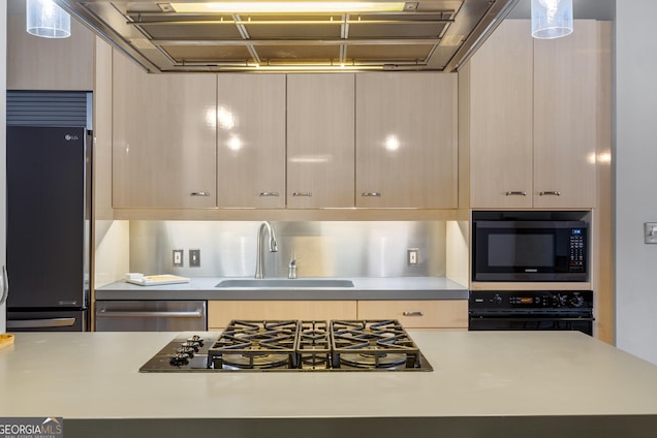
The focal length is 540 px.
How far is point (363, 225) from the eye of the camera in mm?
3586

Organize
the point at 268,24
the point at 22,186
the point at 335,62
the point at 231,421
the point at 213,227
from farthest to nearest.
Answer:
1. the point at 213,227
2. the point at 22,186
3. the point at 335,62
4. the point at 268,24
5. the point at 231,421

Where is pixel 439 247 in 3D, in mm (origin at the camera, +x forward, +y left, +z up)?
(3568, -735, -188)

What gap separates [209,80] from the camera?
317cm

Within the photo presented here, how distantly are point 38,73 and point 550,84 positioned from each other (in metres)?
2.83

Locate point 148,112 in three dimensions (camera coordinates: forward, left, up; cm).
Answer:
(315, 106, 63)

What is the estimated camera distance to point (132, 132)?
3.15 meters

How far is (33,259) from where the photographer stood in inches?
110

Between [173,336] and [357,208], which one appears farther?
[357,208]

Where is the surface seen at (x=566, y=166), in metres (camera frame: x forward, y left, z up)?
(2.98, -1.32, 0.29)

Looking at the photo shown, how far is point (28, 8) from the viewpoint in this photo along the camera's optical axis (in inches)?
60.6

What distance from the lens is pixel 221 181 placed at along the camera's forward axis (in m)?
3.17

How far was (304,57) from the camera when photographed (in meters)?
1.71

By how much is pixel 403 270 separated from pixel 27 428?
278 centimetres

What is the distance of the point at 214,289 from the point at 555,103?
2.14m

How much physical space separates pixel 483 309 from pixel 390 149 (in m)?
1.05

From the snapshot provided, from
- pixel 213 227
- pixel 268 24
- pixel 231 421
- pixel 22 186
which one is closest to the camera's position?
pixel 231 421

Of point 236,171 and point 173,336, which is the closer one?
point 173,336

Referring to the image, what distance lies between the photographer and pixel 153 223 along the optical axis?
3537 mm

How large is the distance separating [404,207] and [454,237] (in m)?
0.41

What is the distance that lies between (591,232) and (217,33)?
7.79 feet

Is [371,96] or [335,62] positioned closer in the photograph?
[335,62]

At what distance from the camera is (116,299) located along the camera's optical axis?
2.90m
